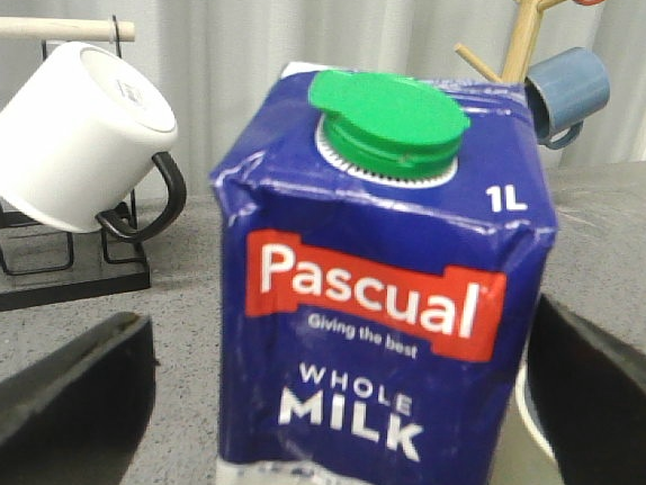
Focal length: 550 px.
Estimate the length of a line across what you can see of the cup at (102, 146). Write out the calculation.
Actual size ≈ 11.2 cm
Edges: (35, 220), (155, 89)
Size in pixels = sqrt((155 - 35)^2 + (220 - 89)^2) = 178 px
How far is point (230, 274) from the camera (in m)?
0.10
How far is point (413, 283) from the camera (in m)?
0.09
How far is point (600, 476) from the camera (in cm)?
7.9
